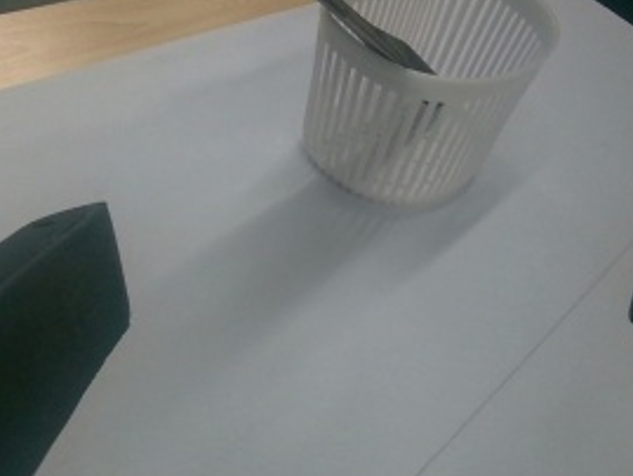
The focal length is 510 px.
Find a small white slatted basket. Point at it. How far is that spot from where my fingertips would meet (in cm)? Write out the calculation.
Where the fingertips would meet: pixel (368, 246), depth ≈ 10.8 cm
Small white slatted basket: pixel (403, 126), depth ≈ 24.4 cm
Forward = object depth - fingertip depth = 24.4 - 10.8 = 13.6 cm
Right of the fingertips ≈ 2.3 cm
Down from the fingertips ≈ -6.4 cm
Total distance = √(forward² + right² + down²) = √(13.6² + 2.3² + (-6.4)²) = 15.2 cm
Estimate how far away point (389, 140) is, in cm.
25.4
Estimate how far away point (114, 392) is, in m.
0.21
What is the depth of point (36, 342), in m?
0.06
